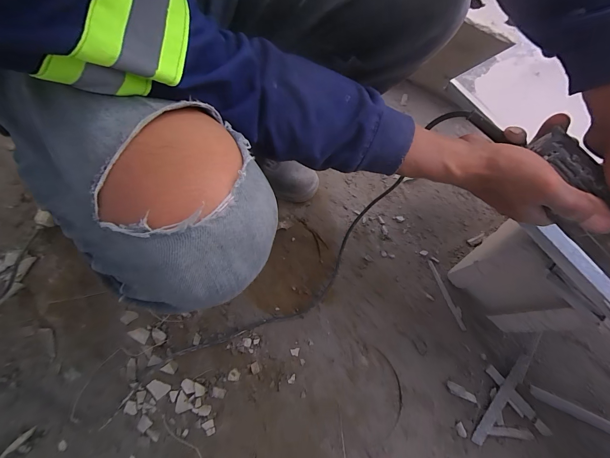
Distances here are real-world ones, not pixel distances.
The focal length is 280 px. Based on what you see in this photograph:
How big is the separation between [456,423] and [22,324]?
0.809 metres

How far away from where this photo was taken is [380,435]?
0.488 meters

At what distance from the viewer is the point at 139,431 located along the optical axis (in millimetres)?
489

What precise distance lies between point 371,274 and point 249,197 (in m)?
0.459

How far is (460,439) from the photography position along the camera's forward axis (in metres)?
0.489

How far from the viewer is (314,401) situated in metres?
0.497

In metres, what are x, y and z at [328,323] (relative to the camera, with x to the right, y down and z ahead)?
(0.046, 0.184, 0.551)

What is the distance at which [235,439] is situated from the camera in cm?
46.9

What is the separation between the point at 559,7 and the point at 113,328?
733 mm

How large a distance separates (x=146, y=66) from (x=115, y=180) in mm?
69

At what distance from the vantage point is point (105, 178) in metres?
0.161

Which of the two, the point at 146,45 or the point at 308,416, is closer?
the point at 146,45

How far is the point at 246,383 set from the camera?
498 millimetres

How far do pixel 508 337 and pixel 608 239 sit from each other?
368 millimetres

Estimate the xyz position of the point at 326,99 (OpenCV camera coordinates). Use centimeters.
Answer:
(2.1, -12.5, 27.0)

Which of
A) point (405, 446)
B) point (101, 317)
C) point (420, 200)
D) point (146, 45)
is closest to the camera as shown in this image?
point (146, 45)

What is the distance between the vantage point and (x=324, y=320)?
1.811ft

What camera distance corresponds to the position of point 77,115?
173 mm

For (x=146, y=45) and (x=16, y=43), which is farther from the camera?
(x=146, y=45)

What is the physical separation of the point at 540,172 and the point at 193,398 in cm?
58.5

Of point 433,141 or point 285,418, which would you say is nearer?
point 433,141

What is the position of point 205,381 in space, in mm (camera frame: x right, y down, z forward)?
(-177, 270, 499)

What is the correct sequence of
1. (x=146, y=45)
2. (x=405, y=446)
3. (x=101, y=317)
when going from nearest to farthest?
(x=146, y=45), (x=405, y=446), (x=101, y=317)
